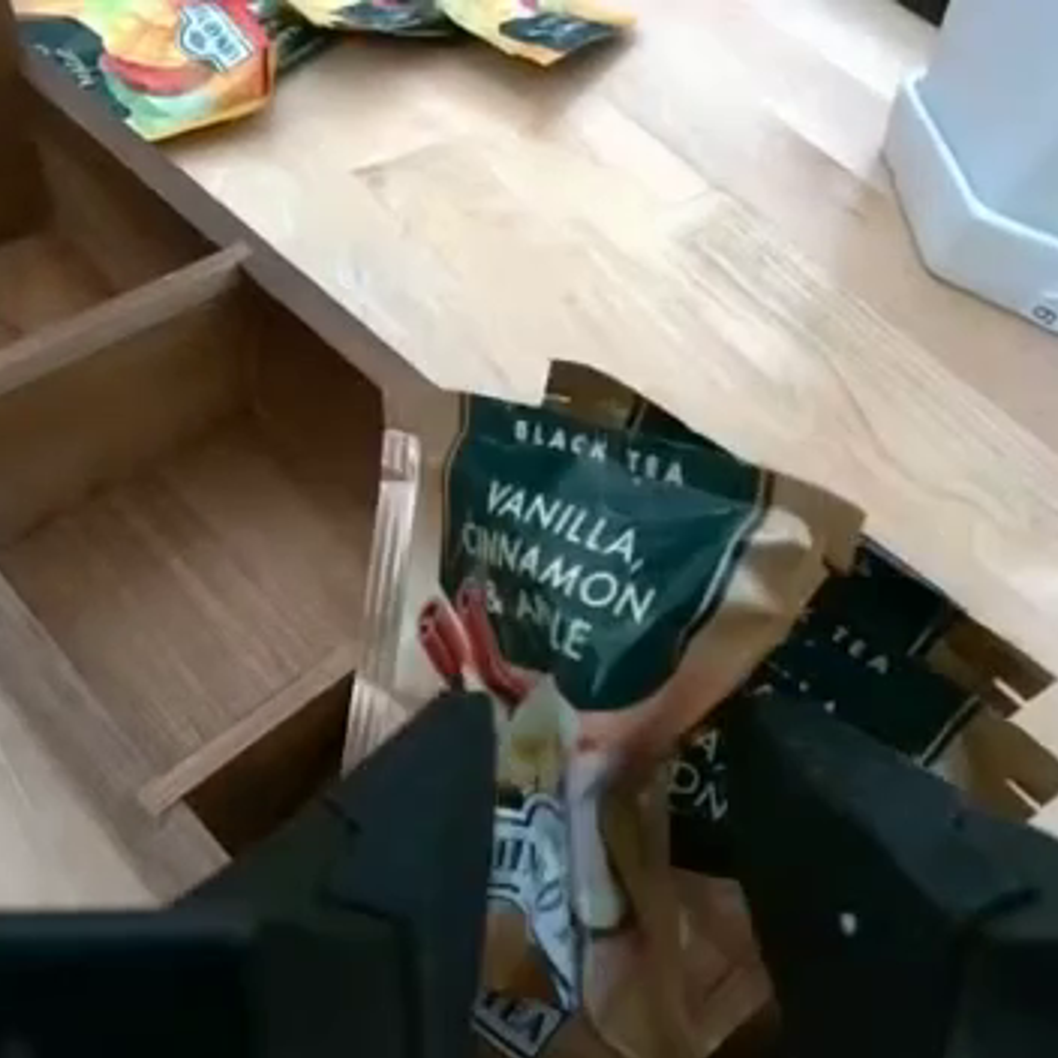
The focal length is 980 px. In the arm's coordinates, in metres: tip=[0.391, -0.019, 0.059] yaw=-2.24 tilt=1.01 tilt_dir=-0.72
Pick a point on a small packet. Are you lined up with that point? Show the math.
Small packet: pixel (593, 557)
Spot straight below the gripper: (612, 711)
Gap right in the image ~ -0.004 m
Gap up in the image ~ 0.011 m
Image right, in the arm's axes = (cos(yaw), sin(yaw)) = (cos(-2.24), sin(-2.24)) = (-0.620, -0.784)
Image up, in the arm's axes = (-sin(yaw), cos(yaw)) = (0.784, -0.620)
Move = gap right * image right + gap up * image up = -0.004 * (-0.620, -0.784) + 0.011 * (0.784, -0.620) = (0.011, -0.004) m
Goal = tip + move = (0.391, -0.019) + (0.011, -0.004) = (0.402, -0.023) m
Length of the move = sqrt(0.011**2 + (-0.004)**2) = 0.012 m
Lined up (within 0.02 m)? 0.012 < 0.02, so yes
